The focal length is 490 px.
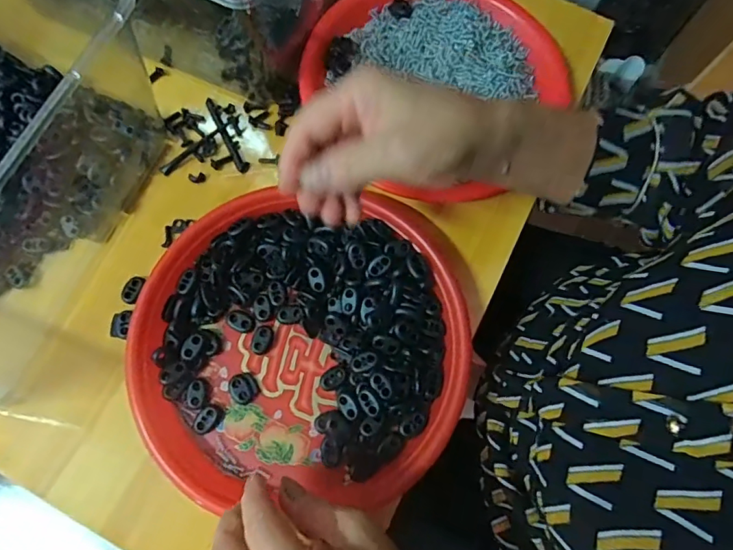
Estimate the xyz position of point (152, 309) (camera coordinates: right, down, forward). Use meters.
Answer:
(-0.157, 0.025, 0.366)

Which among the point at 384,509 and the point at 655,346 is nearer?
the point at 655,346

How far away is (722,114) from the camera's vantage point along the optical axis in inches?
12.12

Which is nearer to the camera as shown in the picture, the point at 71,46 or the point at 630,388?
the point at 630,388

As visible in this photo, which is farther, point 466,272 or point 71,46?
point 71,46

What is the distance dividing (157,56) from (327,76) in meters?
0.15

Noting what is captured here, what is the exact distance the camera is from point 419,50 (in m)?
0.43

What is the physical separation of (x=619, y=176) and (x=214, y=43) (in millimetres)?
346

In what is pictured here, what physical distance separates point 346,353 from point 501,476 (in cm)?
14.2

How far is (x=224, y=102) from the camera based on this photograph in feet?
1.43

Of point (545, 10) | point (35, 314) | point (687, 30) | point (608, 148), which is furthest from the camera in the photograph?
point (687, 30)

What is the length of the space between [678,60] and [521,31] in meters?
0.81

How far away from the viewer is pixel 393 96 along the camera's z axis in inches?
9.83

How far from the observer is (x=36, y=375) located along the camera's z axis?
36.6 cm

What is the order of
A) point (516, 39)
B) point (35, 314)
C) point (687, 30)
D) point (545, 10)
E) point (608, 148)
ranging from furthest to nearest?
point (687, 30) → point (545, 10) → point (516, 39) → point (35, 314) → point (608, 148)

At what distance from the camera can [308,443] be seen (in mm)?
361

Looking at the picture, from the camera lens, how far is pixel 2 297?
1.247ft

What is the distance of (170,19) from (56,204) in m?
0.19

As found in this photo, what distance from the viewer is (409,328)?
1.193 feet

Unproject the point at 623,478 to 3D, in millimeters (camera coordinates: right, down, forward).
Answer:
(125, 98, 245)

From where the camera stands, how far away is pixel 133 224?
0.40 metres

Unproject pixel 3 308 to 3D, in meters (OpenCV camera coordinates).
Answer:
(-0.275, 0.025, 0.379)

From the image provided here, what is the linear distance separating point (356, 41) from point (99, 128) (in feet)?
0.78
